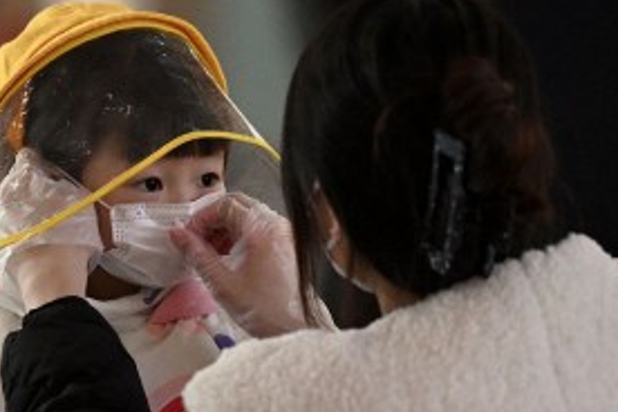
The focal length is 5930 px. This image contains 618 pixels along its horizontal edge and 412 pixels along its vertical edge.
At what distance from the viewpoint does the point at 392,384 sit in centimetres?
403

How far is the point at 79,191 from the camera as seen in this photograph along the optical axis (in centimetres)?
465

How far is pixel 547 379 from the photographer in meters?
4.07

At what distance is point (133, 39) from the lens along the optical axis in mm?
4731

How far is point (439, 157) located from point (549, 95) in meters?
11.4

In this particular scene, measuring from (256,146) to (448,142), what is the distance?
2.41 ft

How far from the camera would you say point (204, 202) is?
4713 mm

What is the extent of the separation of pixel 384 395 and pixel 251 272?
0.65 meters

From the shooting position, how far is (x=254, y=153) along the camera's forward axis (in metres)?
4.76

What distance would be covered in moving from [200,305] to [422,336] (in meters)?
0.68

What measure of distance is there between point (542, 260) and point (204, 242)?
56 cm

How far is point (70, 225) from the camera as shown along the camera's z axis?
4597 millimetres

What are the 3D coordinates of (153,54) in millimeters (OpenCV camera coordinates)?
(-124, -121, 4727)

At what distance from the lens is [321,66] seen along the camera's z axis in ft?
13.6

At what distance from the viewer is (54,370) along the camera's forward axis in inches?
170

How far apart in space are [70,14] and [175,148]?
0.49 feet

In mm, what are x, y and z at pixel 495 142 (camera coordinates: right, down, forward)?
(127, -43, 4042)

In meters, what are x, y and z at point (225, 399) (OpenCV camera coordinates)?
(-0.06, 0.13, 4.05)
